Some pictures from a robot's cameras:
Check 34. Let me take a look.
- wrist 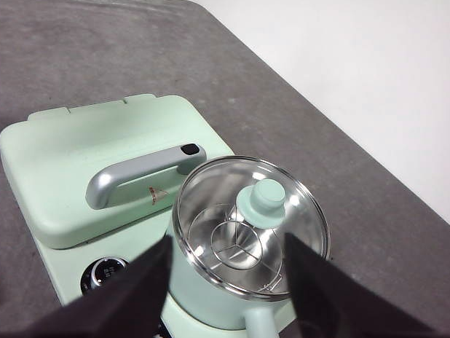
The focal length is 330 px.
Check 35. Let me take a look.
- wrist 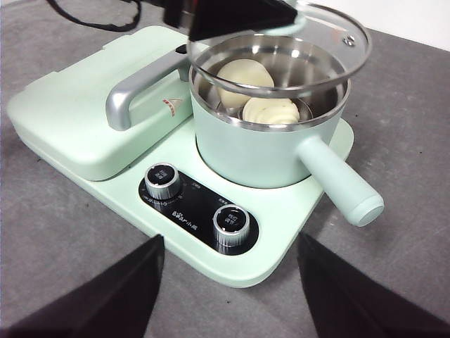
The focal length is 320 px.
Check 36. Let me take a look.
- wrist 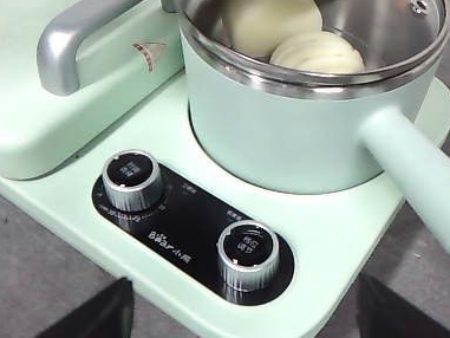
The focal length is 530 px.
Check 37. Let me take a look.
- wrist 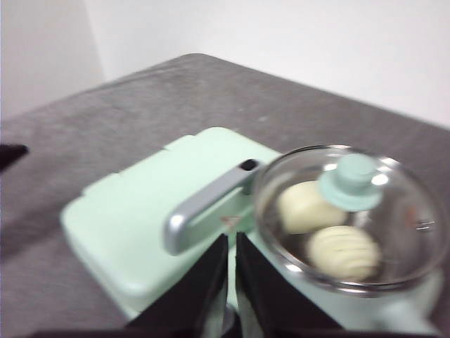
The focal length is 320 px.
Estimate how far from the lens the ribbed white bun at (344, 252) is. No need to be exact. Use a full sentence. From the lens, the ribbed white bun at (344, 252) is about 26 cm away.
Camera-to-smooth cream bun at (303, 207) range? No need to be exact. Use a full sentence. In this image, the depth of the smooth cream bun at (303, 207) is roughly 30 cm.
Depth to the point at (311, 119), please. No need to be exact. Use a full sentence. From the lens, the point at (311, 119) is about 66 cm away.
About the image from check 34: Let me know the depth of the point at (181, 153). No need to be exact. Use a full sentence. Looking through the camera, the point at (181, 153) is about 37 cm away.
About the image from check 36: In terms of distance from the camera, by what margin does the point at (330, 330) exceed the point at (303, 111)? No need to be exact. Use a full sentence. The depth of the point at (330, 330) exceeds that of the point at (303, 111) by 5 cm.
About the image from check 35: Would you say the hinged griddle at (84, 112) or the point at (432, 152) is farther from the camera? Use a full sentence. Of the hinged griddle at (84, 112) and the point at (432, 152), the camera is farther from the point at (432, 152).
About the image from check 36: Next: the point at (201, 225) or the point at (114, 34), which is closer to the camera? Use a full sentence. In the depth comparison of the point at (201, 225) and the point at (114, 34), the closer one is the point at (201, 225).
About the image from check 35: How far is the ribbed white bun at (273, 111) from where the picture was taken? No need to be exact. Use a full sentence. The camera is separated from the ribbed white bun at (273, 111) by 30 cm.
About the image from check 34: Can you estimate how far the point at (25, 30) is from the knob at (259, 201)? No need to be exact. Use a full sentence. Measured point to point, the knob at (259, 201) and the point at (25, 30) are 62 cm apart.
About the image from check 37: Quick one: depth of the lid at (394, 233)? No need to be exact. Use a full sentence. Relative to the camera, the lid at (394, 233) sits at a depth of 29 cm.
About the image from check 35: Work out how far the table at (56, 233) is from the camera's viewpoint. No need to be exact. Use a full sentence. Seen from the camera, the table at (56, 233) lies at a depth of 35 cm.
